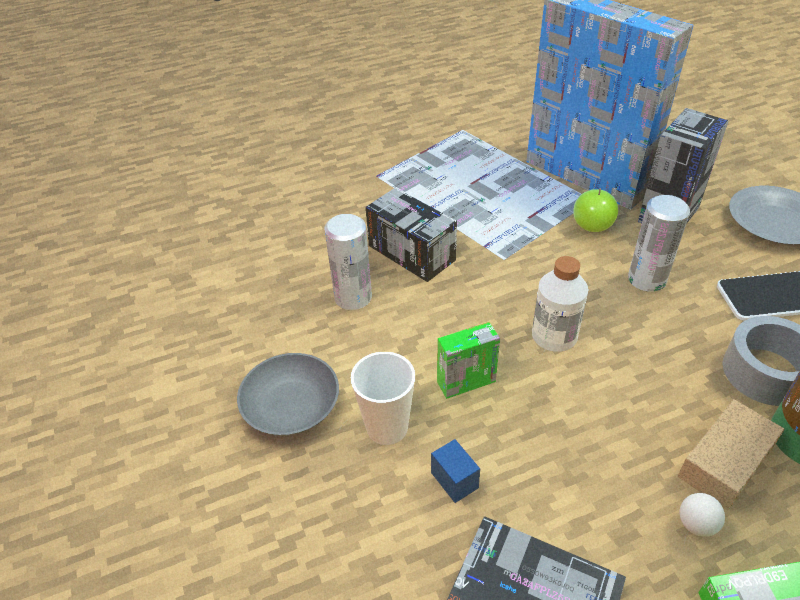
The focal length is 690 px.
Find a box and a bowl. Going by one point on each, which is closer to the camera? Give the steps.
Box: pixel (604, 93), depth ≈ 102.0 cm
Bowl: pixel (288, 394), depth ≈ 86.2 cm
Comparison: 86.2 < 102.0
Closer: bowl
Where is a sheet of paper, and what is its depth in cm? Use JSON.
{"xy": [484, 192], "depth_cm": 114.7}
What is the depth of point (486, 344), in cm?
80.9
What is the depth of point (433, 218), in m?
0.98
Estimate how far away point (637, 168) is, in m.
1.05
